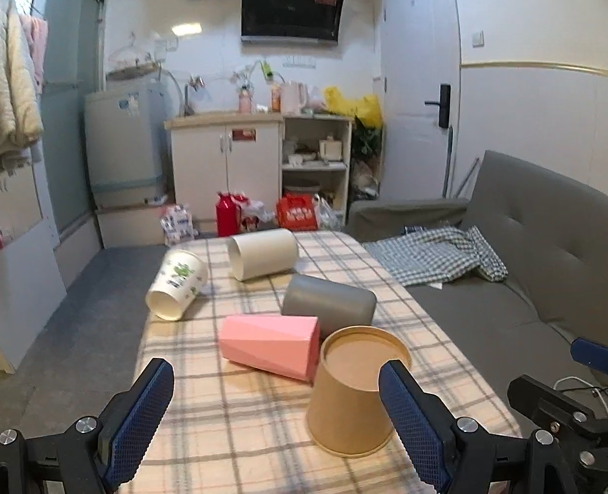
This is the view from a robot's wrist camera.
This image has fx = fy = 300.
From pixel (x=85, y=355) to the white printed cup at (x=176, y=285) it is 93 cm.
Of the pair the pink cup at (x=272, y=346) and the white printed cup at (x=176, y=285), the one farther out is the white printed cup.
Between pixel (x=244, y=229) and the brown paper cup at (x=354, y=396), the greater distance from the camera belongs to pixel (x=244, y=229).
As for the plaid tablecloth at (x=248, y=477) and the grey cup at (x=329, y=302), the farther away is the grey cup.
